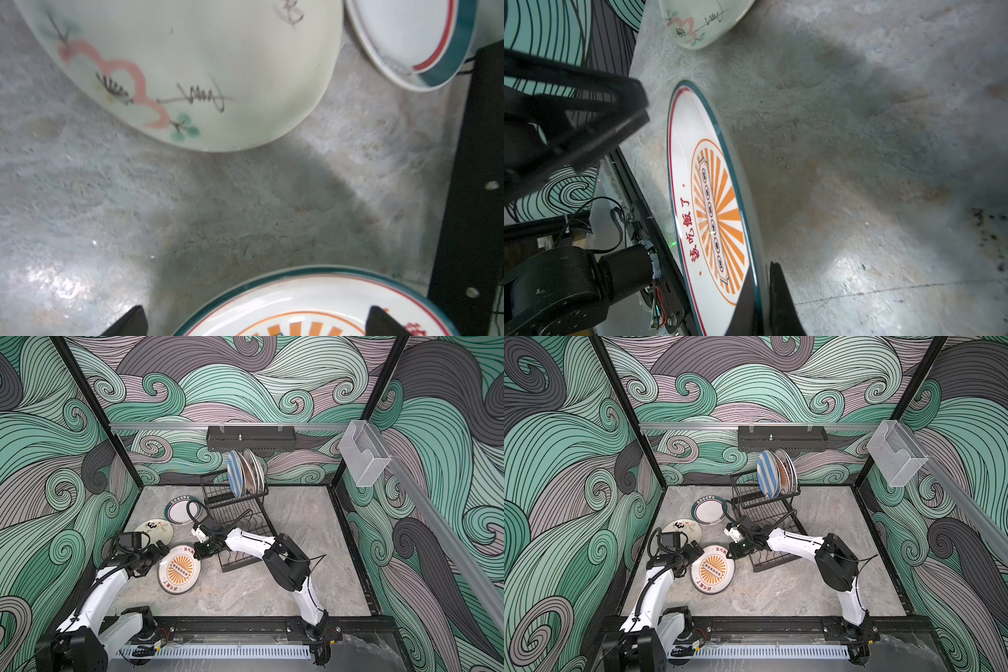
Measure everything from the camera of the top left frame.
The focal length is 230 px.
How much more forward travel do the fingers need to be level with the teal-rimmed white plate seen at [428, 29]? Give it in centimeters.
22.5 centimeters
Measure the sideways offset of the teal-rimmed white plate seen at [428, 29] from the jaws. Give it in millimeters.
184 millimeters to the right
